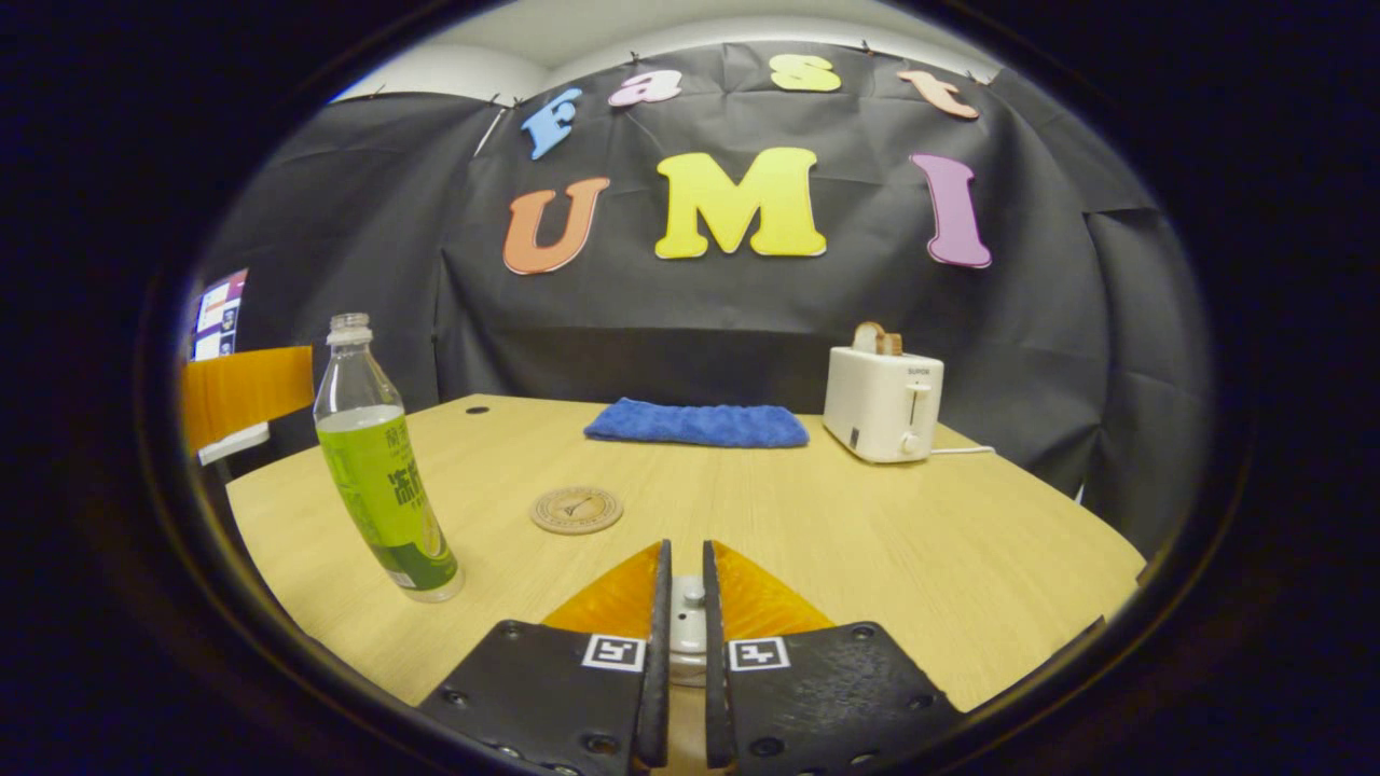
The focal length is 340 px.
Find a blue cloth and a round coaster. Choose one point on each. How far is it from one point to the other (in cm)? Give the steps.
Blue cloth: at (726, 427), depth ≈ 55.2 cm
Round coaster: at (577, 510), depth ≈ 30.7 cm
Difference in the image plane ≈ 18.1 cm
Depth difference = 55.2 − 30.7 = 24.5 cm
Total distance = √(difference in the image plane² + depth difference²) = √(18.1² + 24.5²) = 30.5 cm
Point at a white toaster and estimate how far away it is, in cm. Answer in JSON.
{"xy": [884, 386], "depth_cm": 40.2}
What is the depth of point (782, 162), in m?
0.559
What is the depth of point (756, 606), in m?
0.087
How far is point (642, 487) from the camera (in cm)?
37.2
